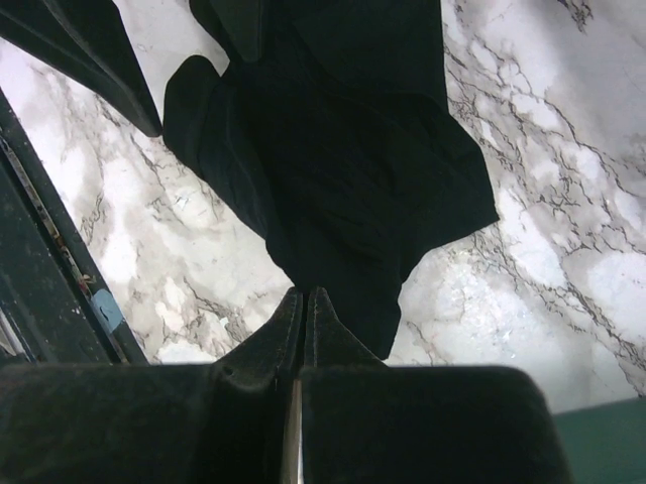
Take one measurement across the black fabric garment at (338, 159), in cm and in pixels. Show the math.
Real size ≈ 16.3 cm
Opposite edges: (259, 233), (442, 64)
Size in pixels = √((442 - 259)² + (233 - 64)²) = 249 px
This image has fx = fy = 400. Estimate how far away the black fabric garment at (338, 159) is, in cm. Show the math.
Depth = focal length × real size / size in pixels = 400 × 16.3 / 249 = 26.2 cm
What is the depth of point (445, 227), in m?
0.267
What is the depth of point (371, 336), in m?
0.269
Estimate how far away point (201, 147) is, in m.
0.259
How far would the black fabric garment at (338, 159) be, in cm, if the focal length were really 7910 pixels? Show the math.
Depth = focal length × real size / size in pixels = 7910 × 16.3 / 249 = 517.8 cm
